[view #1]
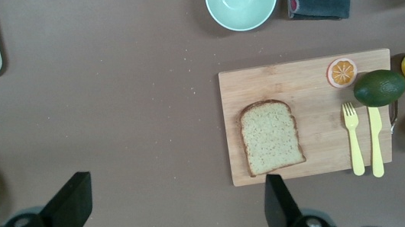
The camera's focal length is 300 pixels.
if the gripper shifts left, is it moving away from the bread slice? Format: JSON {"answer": true}
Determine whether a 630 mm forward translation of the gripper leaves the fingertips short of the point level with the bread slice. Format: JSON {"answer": false}
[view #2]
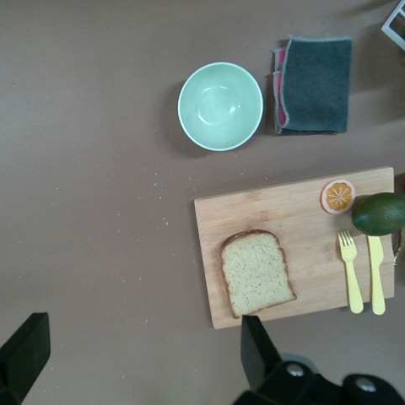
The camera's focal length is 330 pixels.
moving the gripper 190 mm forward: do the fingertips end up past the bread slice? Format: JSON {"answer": false}
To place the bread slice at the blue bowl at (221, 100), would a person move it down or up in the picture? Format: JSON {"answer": "up"}
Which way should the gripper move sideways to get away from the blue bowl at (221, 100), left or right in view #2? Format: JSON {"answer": "left"}
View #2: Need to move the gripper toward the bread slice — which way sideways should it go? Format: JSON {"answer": "right"}
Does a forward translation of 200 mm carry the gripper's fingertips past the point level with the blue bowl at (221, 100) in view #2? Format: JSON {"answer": false}
